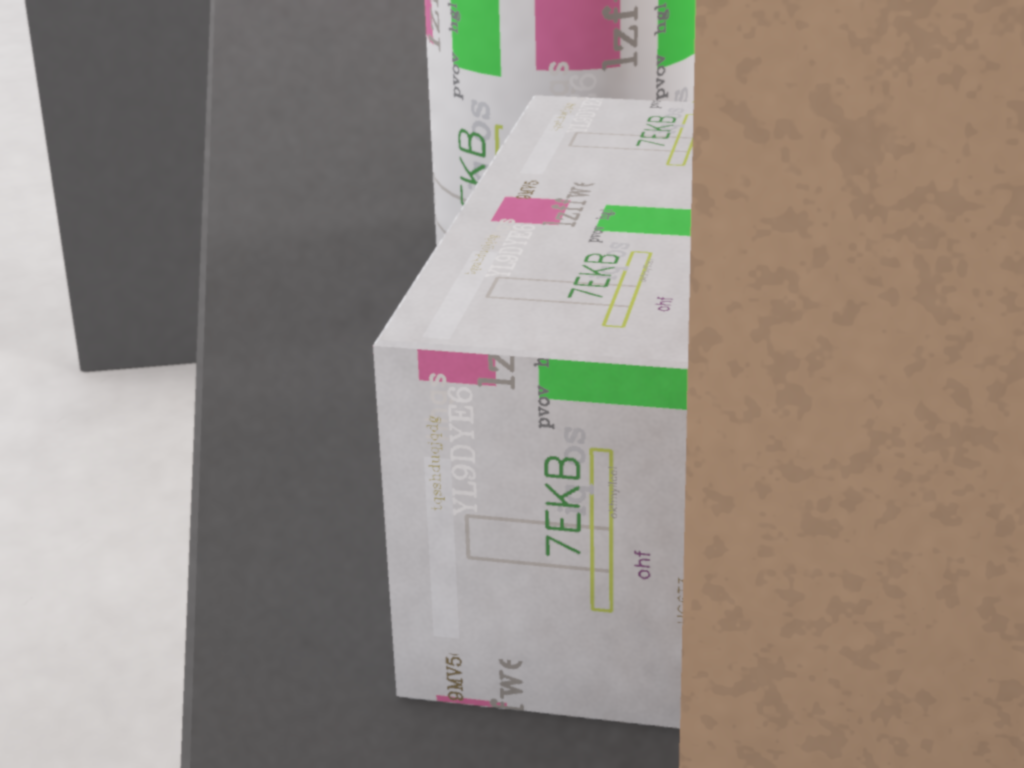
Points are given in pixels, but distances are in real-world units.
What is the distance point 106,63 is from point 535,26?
1.333 meters

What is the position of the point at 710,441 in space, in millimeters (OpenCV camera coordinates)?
(24, 7, 216)

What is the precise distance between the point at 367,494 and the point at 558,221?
87 mm

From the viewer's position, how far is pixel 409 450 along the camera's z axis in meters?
0.305

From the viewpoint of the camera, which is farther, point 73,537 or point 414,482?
point 73,537

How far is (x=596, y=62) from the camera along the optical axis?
448 mm

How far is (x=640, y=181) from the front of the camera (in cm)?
35.9

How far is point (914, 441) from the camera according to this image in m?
0.209

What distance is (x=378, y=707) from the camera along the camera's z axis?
328 millimetres

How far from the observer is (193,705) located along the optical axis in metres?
0.330

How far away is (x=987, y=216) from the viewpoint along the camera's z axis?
7.68 inches

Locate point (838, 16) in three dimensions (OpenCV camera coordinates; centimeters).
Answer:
(3.4, -3.9, 18.9)

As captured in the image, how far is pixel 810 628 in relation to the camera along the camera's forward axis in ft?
0.737

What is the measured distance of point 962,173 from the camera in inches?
7.62

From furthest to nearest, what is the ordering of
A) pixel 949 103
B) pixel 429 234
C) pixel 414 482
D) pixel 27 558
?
1. pixel 27 558
2. pixel 429 234
3. pixel 414 482
4. pixel 949 103

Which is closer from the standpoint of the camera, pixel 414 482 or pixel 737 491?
pixel 737 491

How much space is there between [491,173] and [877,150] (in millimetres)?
177

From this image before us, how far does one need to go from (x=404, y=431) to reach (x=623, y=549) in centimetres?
4.2

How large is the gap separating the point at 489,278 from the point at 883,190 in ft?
0.426

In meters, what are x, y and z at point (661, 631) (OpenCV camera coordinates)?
(0.026, 0.043, 0.311)

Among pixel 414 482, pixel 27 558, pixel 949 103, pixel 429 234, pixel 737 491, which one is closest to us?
pixel 949 103

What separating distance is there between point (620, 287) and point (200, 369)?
0.171 m

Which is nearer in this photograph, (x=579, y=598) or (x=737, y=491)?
(x=737, y=491)
